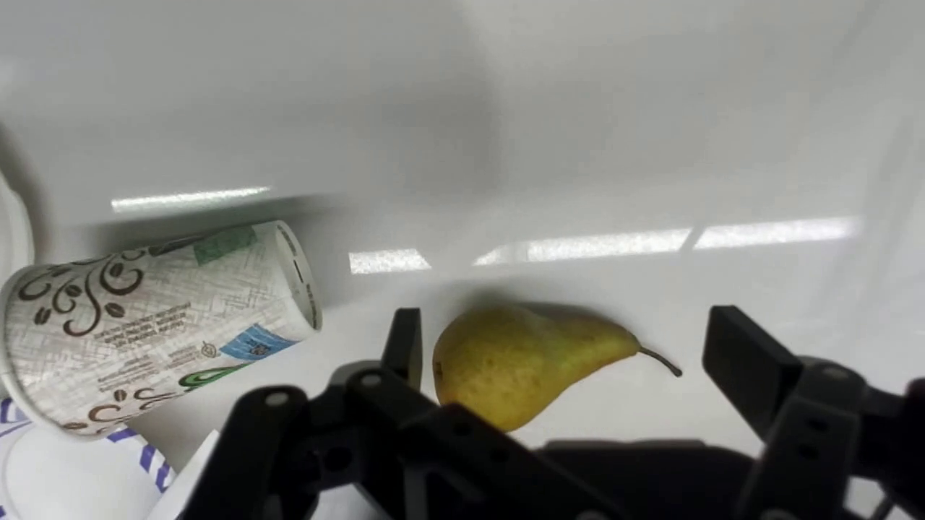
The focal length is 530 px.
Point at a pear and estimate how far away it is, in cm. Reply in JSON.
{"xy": [505, 362], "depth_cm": 25.3}
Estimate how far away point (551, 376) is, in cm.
26.5
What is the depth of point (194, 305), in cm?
23.3
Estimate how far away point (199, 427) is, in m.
0.323
